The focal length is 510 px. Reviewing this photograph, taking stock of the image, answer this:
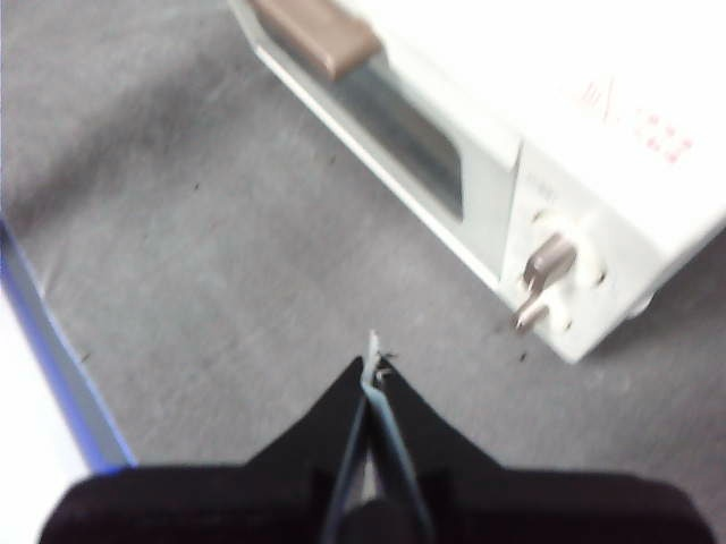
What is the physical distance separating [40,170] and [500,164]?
45.4cm

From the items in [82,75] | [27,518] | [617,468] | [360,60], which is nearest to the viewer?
[360,60]

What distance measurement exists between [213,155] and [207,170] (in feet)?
0.050

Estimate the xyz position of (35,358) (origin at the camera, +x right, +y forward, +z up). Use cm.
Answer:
(-26.7, 40.8, -7.0)

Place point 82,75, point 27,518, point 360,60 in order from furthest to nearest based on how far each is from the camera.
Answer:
point 82,75 > point 27,518 > point 360,60

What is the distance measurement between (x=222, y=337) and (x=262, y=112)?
207 millimetres

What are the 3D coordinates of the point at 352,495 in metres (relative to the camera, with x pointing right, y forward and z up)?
(-0.004, 0.096, -0.042)

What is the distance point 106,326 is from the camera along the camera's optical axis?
16.07 inches

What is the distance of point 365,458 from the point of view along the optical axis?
113 mm

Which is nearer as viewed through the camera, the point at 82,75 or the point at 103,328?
the point at 103,328

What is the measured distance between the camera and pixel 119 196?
45.3 cm

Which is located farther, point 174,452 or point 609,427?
point 174,452

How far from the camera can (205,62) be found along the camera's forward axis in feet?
1.621

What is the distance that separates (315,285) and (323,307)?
0.065 ft

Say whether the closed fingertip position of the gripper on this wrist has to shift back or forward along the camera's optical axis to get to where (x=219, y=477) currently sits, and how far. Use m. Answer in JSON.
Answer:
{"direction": "back", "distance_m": 0.078}

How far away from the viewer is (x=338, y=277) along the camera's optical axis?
1.287 feet

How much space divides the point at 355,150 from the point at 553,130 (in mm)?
247

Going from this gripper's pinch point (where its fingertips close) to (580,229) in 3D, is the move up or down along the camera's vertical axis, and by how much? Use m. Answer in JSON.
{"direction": "up", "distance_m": 0.041}

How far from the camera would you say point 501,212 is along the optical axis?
9.48 inches

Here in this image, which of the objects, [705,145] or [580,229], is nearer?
[705,145]

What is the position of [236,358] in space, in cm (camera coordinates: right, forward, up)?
(-10.1, 38.2, -6.6)

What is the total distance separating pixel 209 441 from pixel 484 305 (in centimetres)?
21.8

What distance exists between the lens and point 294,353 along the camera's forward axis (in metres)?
0.377

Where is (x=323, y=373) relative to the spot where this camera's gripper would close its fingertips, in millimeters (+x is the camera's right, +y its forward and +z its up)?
(-35, 234, -48)

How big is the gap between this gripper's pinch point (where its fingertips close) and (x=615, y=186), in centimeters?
9.7

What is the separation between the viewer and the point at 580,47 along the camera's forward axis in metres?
0.182

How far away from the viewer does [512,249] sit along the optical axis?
10.23 inches
